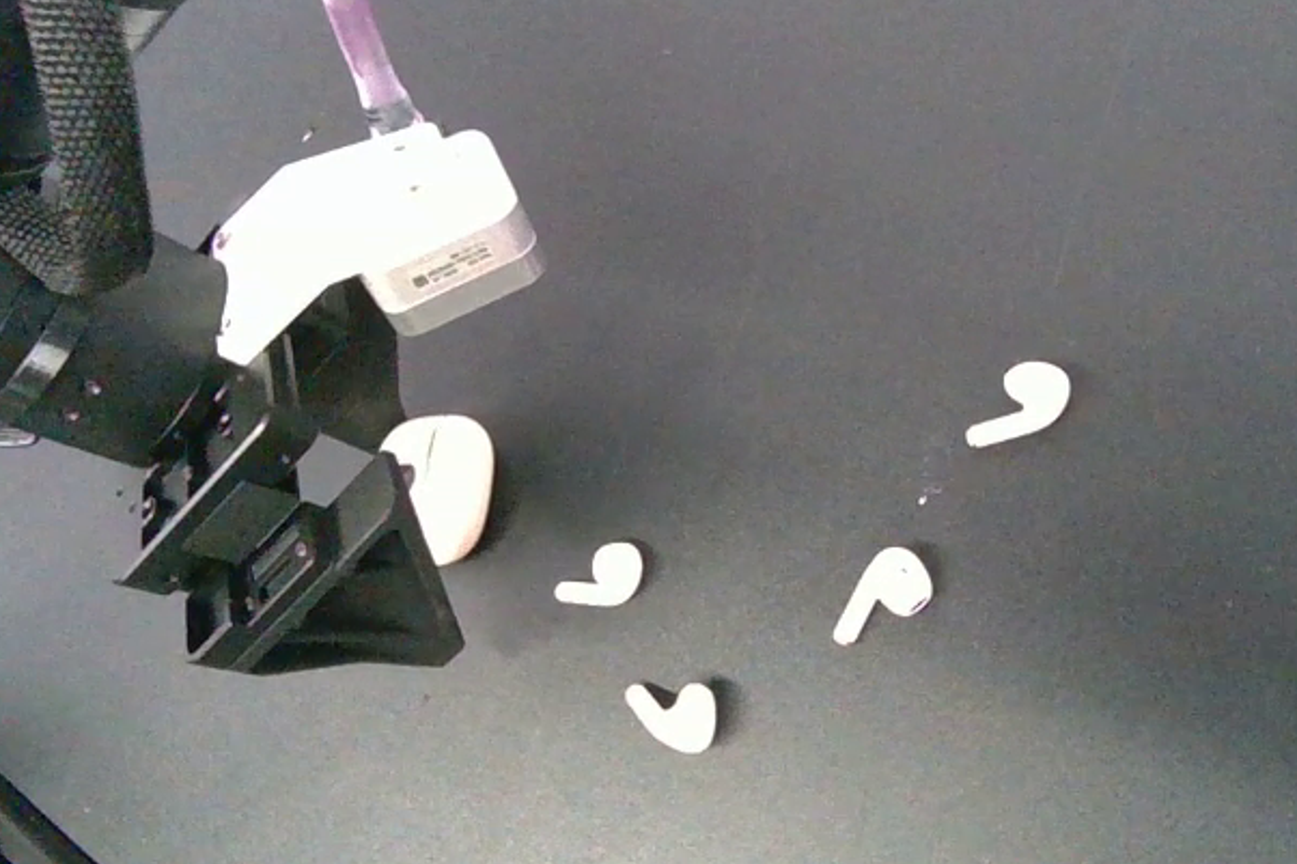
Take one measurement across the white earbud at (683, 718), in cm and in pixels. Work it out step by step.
Physical span ≈ 2.3 cm
Edges: (638, 718), (716, 718)
Span in the image = 716 - 638 = 78 px
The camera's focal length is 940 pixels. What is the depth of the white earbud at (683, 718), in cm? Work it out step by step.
Depth = focal length × physical span / span in the image = 940 × 2.3 / 78 = 27.7 cm
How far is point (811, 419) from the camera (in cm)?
29.4
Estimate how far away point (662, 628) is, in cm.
28.7
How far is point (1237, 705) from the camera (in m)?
0.221
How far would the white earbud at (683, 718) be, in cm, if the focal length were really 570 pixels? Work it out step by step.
Depth = focal length × physical span / span in the image = 570 × 2.3 / 78 = 16.8 cm
